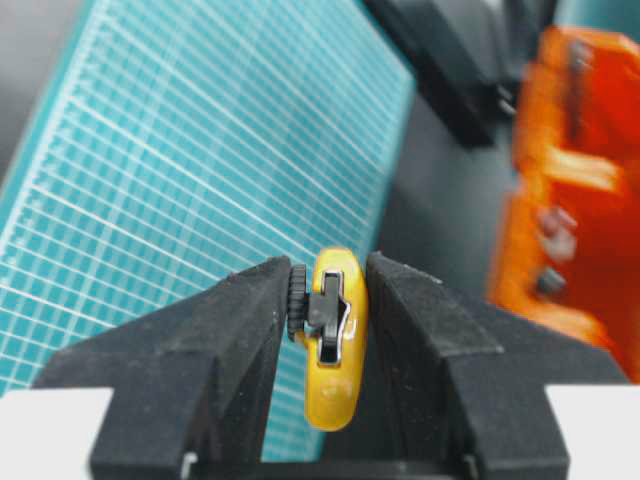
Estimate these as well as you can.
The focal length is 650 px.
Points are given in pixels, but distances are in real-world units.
The spot at (547, 386) lies at a distance from the spot at (585, 50) of about 41.6 cm.
In the depth comparison of the spot at (301, 50) and the spot at (39, 129), the closer one is the spot at (39, 129).
Judging by eye, the spot at (35, 321) is 31.0 cm from the camera.
The camera sees the spot at (439, 348) at a depth of 9.6 cm.
The camera is separated from the spot at (547, 386) by 8.1 cm.
